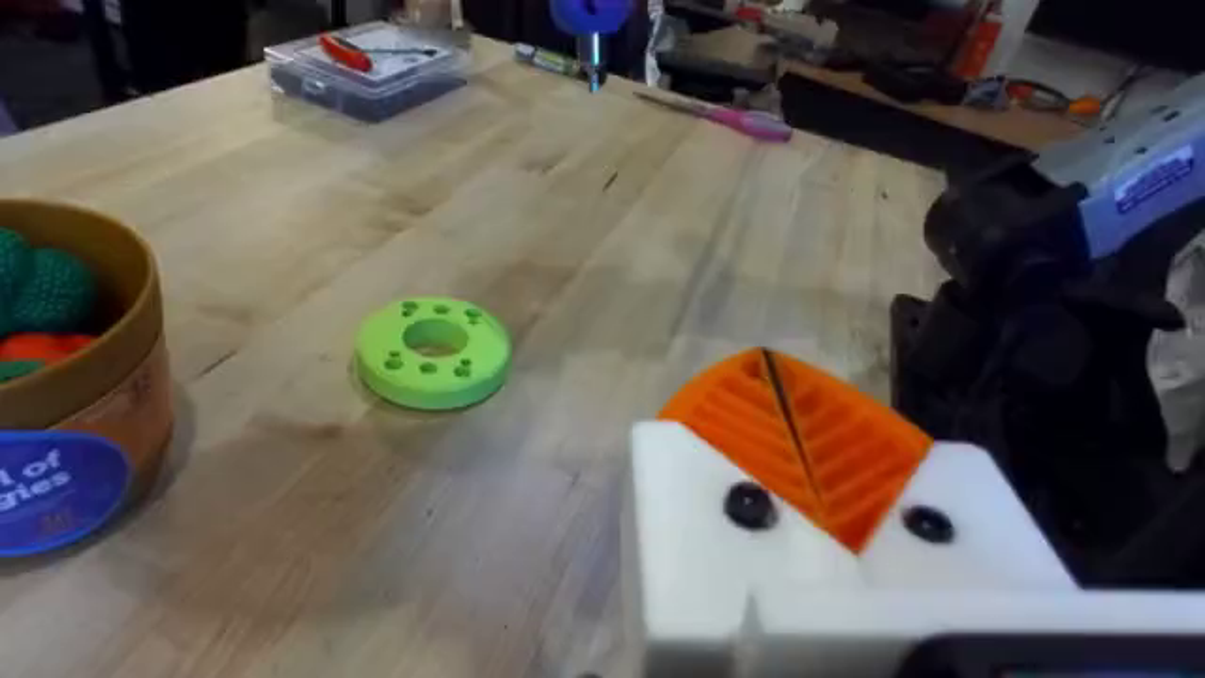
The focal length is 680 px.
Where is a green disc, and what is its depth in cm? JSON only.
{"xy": [433, 345], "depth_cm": 42.4}
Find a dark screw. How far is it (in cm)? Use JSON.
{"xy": [750, 511], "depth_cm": 10.9}
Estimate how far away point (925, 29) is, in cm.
191.0
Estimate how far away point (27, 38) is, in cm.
277.8
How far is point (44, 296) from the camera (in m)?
0.288
